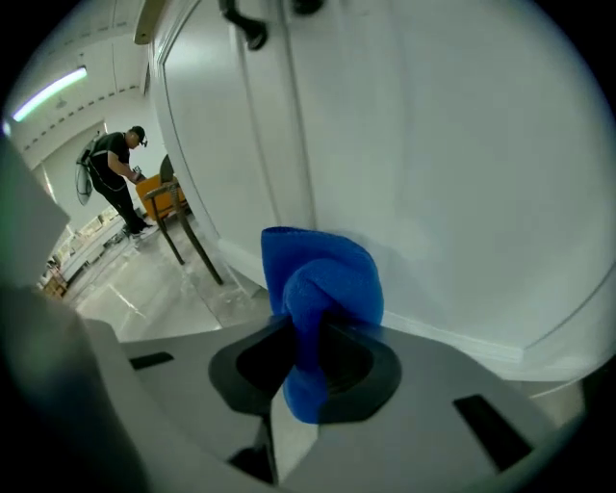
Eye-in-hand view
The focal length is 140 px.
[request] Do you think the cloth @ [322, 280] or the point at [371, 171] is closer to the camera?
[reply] point at [371, 171]
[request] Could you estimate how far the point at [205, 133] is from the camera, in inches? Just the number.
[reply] 4.4
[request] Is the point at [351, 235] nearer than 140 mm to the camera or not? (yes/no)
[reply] Yes
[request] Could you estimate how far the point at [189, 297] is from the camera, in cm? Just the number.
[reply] 49.2
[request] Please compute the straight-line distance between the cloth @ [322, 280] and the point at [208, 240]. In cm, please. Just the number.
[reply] 35.7
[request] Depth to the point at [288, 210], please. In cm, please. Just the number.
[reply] 11.3
